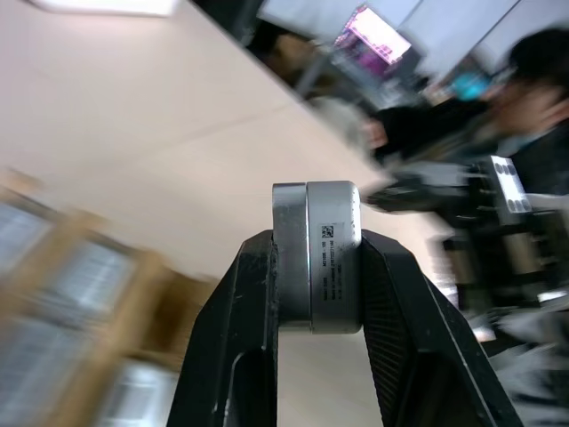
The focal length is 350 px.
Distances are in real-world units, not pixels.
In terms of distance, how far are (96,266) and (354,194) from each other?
0.476 ft

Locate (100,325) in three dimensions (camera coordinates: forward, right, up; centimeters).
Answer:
(15.7, -8.3, -4.9)

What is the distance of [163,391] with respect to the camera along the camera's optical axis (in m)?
0.162

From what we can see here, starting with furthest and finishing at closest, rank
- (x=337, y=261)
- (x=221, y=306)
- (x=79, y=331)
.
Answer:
(x=79, y=331)
(x=337, y=261)
(x=221, y=306)

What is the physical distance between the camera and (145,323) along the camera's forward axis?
183mm

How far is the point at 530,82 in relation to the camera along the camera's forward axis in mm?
910

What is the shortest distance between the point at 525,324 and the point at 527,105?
0.964m

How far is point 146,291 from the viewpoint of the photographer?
0.618 ft

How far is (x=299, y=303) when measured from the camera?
3.48 inches

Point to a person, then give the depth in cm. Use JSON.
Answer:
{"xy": [524, 79], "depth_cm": 92.1}

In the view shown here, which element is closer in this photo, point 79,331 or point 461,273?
point 79,331

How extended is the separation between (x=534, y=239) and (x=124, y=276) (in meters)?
0.202

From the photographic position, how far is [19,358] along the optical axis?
5.42 inches

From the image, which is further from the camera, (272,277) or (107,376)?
(107,376)

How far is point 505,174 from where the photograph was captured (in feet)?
0.577

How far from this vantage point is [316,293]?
88mm

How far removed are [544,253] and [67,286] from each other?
0.743ft

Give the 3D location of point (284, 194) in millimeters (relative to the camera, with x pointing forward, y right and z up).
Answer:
(93, 0, 6)
